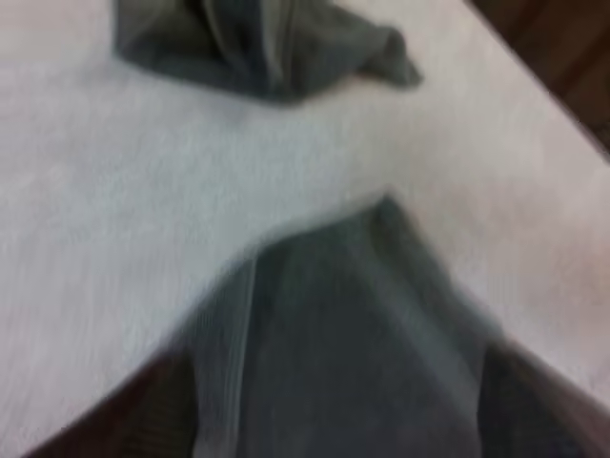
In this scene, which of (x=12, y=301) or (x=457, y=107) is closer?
(x=12, y=301)

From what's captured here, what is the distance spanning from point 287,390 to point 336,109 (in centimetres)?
21.9

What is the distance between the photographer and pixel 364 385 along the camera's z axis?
27.6 cm

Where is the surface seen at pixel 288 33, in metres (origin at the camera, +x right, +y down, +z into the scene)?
(-0.020, -0.138, 0.392)

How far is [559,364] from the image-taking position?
0.346 metres

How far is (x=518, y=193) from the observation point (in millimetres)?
418

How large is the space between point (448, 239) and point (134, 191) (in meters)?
0.191

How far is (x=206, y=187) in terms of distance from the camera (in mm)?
320

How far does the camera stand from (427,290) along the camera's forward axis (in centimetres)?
34.0

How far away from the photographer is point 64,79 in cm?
32.1

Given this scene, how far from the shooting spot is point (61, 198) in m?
0.284

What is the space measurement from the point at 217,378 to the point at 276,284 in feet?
0.278

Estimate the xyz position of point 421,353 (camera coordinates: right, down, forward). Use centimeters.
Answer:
(5.6, 6.2, 31.5)

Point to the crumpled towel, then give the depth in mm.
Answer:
(258, 49), 382 mm

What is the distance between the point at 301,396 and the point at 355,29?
0.998 feet

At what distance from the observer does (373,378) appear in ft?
0.941

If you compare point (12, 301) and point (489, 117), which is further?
point (489, 117)
